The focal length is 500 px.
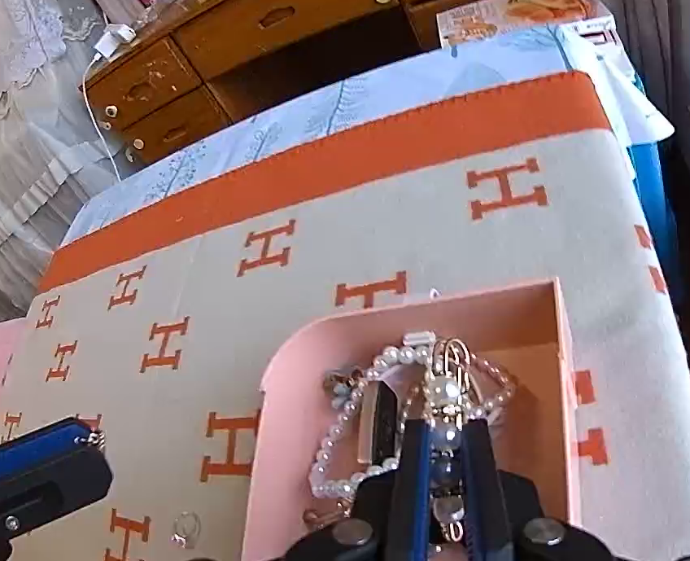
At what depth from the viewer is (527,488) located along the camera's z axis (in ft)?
0.293

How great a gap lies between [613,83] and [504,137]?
22.4 cm

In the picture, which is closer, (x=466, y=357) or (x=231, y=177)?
(x=466, y=357)

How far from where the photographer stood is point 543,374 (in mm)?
205

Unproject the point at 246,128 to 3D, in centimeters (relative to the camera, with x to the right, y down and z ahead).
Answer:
(-11.0, -16.3, 51.6)

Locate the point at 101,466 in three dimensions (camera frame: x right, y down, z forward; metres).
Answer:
(-0.081, 0.057, 0.139)

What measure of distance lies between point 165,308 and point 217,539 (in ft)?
0.658

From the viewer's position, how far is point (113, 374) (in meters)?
0.375

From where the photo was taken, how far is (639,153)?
0.553m

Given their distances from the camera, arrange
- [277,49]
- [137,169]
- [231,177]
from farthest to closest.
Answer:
[137,169] → [277,49] → [231,177]

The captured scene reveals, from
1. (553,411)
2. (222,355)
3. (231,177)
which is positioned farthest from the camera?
(231,177)

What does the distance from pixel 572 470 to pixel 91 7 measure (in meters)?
1.600

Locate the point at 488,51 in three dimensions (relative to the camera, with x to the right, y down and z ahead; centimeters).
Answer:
(11.9, -20.6, 39.7)

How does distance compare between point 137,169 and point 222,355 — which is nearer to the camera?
point 222,355

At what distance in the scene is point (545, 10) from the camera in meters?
0.595

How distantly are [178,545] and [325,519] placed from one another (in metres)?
0.109

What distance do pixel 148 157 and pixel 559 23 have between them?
1097 millimetres

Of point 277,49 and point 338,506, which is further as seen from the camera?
point 277,49

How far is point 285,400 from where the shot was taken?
0.223 metres

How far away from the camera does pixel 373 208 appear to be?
33.0 centimetres

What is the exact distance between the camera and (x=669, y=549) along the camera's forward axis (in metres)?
0.137

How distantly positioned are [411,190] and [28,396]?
439mm

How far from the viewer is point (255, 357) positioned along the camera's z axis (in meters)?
0.303
